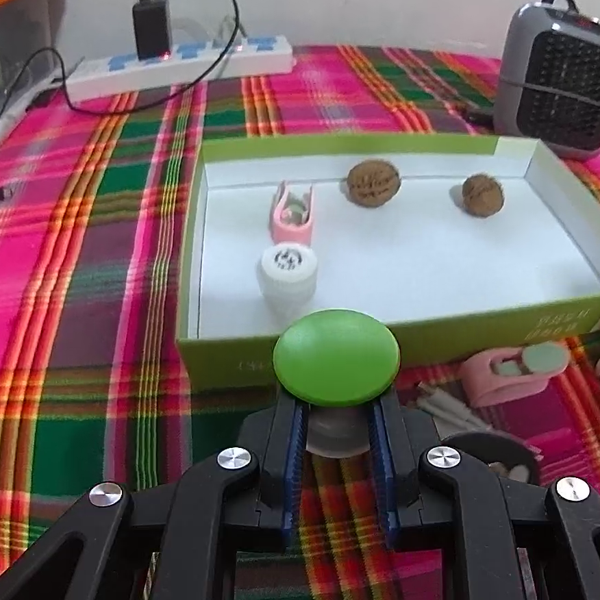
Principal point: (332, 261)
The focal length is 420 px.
Prompt: What are the camera-frame x, y, z coordinates of the pink clip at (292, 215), in cm? The axes are x right, y down, z forward.
Response: (-2.3, -2.9, 22.5)

Prompt: With axes x right, y down, z forward, give the vector in cm that goes from the camera to the green-capped knob.
Response: (0.1, 2.3, 10.5)

Prompt: Please provide the camera-relative position of the white power strip as an (x, y, z) triple in cm, using the convention x right, y down, z forward.
Response: (-25.5, -20.1, 36.1)

